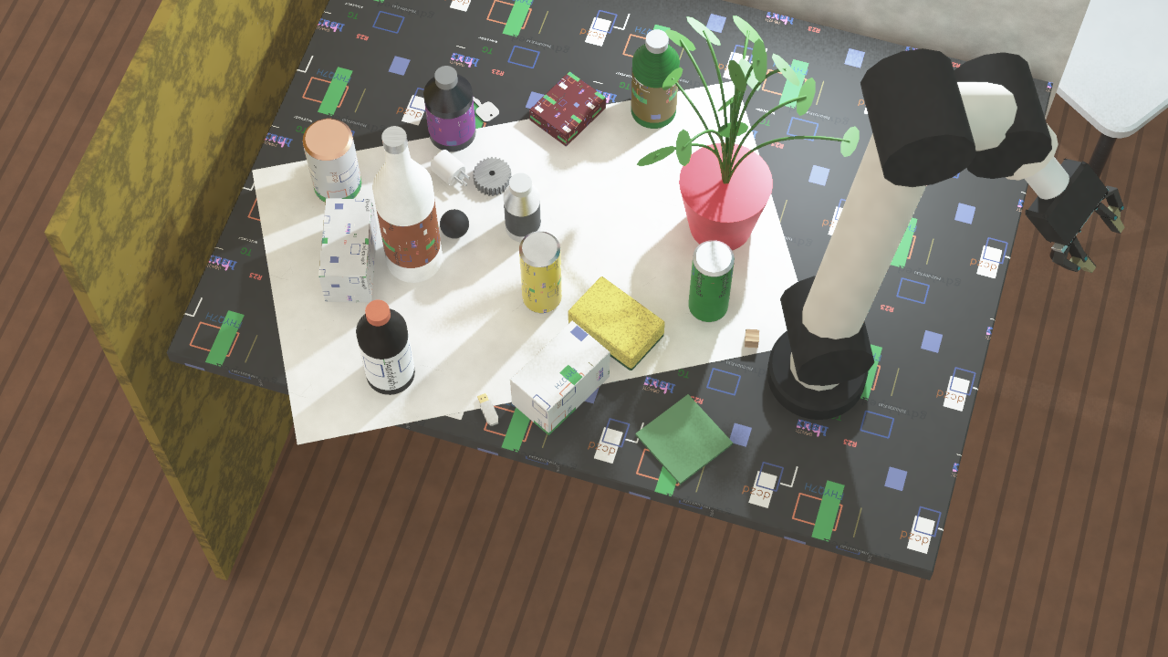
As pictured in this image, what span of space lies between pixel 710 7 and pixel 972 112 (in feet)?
2.75

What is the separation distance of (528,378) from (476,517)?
1019 millimetres

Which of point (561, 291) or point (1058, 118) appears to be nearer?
point (561, 291)

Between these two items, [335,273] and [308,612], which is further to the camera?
[308,612]

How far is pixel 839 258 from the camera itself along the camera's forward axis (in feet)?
7.31

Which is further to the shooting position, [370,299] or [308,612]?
[308,612]

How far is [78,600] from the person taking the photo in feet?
11.06

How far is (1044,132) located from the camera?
7.079 feet

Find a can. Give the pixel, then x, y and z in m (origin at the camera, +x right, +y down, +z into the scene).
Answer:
(332, 160), at (-0.331, -0.222, 2.562)

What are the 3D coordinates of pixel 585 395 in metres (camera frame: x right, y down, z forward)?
(0.002, 0.087, 2.517)

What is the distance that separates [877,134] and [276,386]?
0.94 meters

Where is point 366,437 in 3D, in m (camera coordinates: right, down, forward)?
(-0.392, 0.197, 3.509)

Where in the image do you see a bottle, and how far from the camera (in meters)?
(521, 207), 2.563 meters

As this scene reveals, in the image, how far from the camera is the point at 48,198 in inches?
147.34

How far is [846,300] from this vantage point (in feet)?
7.50

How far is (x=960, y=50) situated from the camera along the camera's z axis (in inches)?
109.76

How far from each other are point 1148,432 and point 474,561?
4.041ft

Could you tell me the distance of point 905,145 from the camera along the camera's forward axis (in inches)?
77.03

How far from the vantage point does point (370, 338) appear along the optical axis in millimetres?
2417
